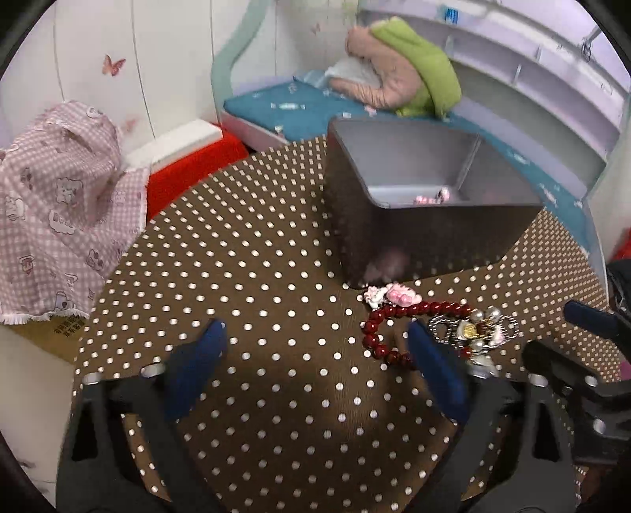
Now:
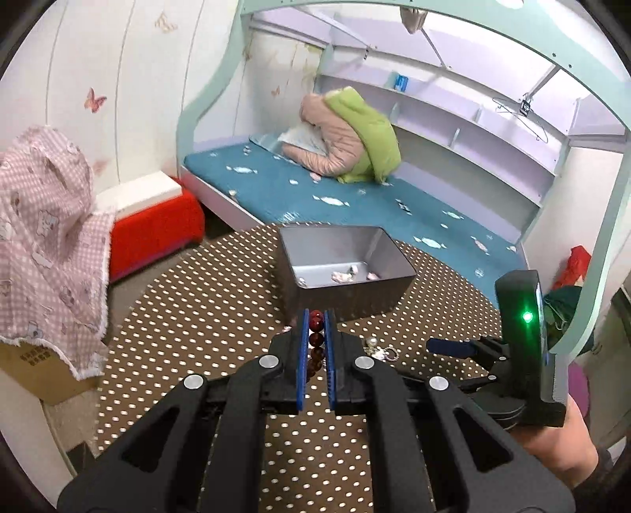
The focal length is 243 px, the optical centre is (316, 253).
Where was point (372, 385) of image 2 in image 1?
on the gripper
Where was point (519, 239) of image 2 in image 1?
[586, 195]
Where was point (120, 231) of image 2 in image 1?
[156, 184]
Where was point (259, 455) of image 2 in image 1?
on the gripper
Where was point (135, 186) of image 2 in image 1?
[171, 137]
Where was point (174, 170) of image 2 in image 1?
[213, 116]
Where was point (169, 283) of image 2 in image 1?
[168, 223]
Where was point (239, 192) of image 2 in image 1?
[286, 127]
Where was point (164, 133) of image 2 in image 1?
[197, 80]
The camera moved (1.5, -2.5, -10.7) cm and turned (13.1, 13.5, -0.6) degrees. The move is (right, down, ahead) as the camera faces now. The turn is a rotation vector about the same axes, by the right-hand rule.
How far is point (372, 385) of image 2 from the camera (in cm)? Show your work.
In image 1: it moves with the camera, so can't triangulate
Estimated depth ≈ 6.6 cm
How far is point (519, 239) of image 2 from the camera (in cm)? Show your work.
In image 1: (586, 195)
Lens distortion: too large to triangulate
Estimated depth ≈ 122.7 cm
